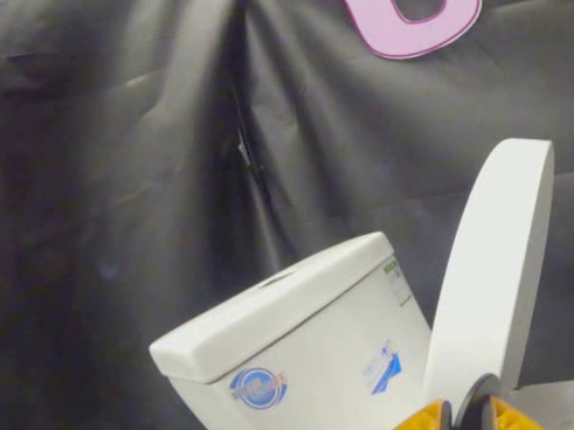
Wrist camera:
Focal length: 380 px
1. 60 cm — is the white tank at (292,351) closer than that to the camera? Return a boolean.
true
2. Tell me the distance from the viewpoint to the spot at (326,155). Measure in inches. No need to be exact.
about 33 in
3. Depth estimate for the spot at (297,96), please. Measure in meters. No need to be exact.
about 0.85 m
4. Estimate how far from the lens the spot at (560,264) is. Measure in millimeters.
about 553 mm
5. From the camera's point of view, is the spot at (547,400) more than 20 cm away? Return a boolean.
true
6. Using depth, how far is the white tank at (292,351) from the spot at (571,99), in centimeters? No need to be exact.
about 61 cm
